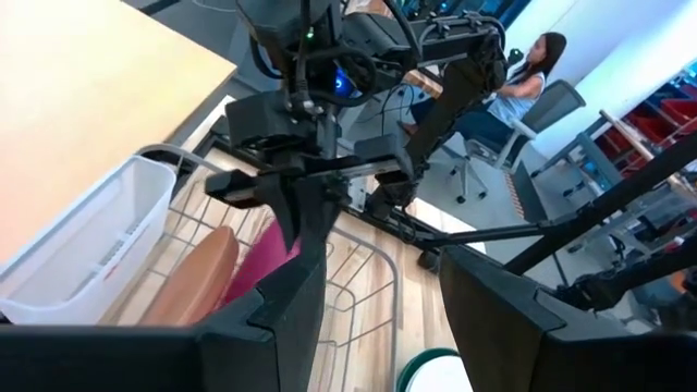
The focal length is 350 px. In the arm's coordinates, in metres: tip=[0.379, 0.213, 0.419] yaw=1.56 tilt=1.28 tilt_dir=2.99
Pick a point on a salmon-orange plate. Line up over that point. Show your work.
Salmon-orange plate: at (198, 277)
Going straight down, the gripper lands: below the image
Error right in the image ≈ -0.066 m
Error up in the image ≈ 0.147 m
Image right, in the arm's axes = (cos(yaw), sin(yaw)) = (cos(1.56), sin(1.56)) = (0.011, 1.000)
Image up, in the arm's axes = (-sin(yaw), cos(yaw)) = (-1.000, 0.011)
Move = error right * image right + error up * image up = -0.066 * (0.011, 1.000) + 0.147 * (-1.000, 0.011) = (-0.148, -0.064) m
Goal = tip + move = (0.379, 0.213) + (-0.148, -0.064) = (0.231, 0.149) m
Length of the move = sqrt((-0.148)^2 + (-0.064)^2) = 0.161 m
Lined up already (within 0.02 m)? 0.161 >= 0.02, so no
